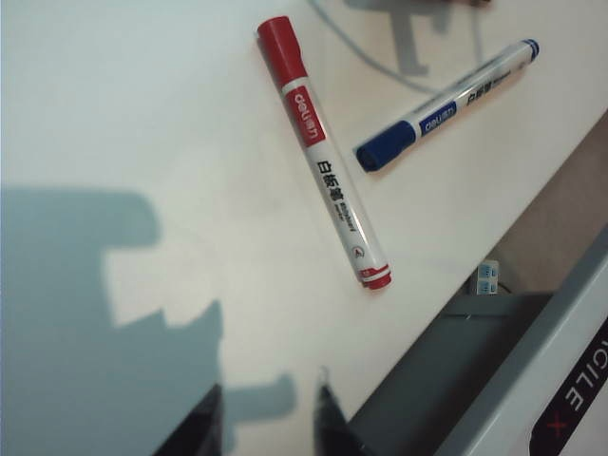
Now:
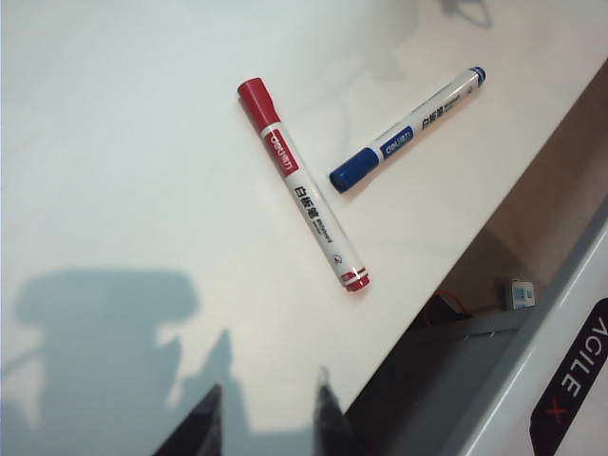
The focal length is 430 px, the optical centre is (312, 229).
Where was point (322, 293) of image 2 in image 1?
[335, 287]
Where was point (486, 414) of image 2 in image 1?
[488, 425]
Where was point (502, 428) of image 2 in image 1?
[502, 441]
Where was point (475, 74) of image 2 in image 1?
[528, 47]
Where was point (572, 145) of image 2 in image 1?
hidden
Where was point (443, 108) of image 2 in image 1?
[491, 84]
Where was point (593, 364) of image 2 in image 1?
[597, 378]
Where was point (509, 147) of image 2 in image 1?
[549, 137]
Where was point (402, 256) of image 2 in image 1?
[426, 251]
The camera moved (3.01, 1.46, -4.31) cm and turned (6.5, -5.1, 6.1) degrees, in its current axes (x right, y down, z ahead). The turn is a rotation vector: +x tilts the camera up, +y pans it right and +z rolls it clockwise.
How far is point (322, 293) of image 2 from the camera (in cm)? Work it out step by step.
In image 1: (335, 287)
Lens distortion: small
Without the rotation = (335, 287) rotated by (-6.5, 5.1, -6.1) degrees = (383, 333)
Disparity in x = 383 - 322 = 61 px
Pixels from centre = 383 - 312 = 71 px
Depth = (focal length · move right - pixels from centre · move ahead) / disparity = (430 · 3.01 - 71 · (-4.31)) / 61 = (1294.3 - (-306.01)) / 61 = 1600.31 / 61 = 26.2 cm
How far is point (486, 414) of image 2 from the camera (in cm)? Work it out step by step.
In image 1: (488, 425)
Lens distortion: small
Without the rotation = (488, 425) rotated by (-6.5, 5.1, -6.1) degrees = (572, 473)
Disparity in x = 572 - 486 = 86 px
Pixels from centre = 572 - 312 = 260 px
Depth = (focal length · move right - pixels from centre · move ahead) / disparity = (430 · 3.01 - 260 · (-4.31)) / 86 = (1294.3 - (-1120.6)) / 86 = 2414.9 / 86 = 28.1 cm
